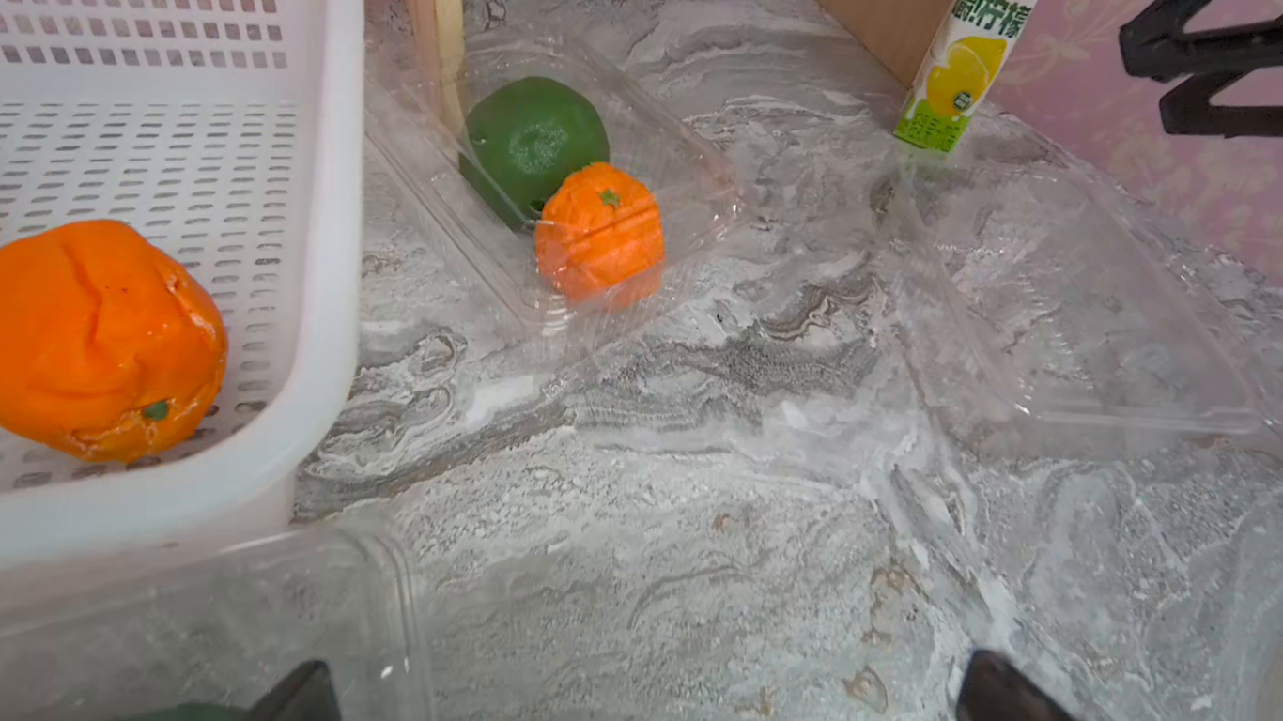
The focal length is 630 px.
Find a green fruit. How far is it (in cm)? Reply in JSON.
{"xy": [536, 131], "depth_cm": 30.1}
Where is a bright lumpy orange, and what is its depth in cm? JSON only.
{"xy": [79, 327], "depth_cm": 18.8}
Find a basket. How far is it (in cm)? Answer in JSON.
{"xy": [85, 18], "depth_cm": 33.1}
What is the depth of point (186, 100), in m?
0.357
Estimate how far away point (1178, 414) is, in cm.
34.5
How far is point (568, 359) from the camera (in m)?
0.297
